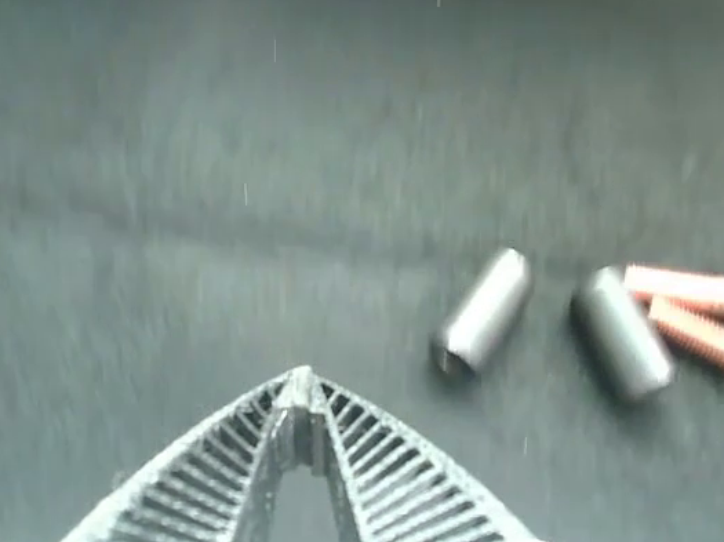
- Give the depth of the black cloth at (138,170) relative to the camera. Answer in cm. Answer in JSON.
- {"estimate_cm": 21.1}
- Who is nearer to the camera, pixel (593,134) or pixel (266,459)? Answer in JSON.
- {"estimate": "pixel (266,459)"}
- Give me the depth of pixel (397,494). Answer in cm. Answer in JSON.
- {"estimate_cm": 9.5}
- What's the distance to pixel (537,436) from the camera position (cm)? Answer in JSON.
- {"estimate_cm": 16.5}
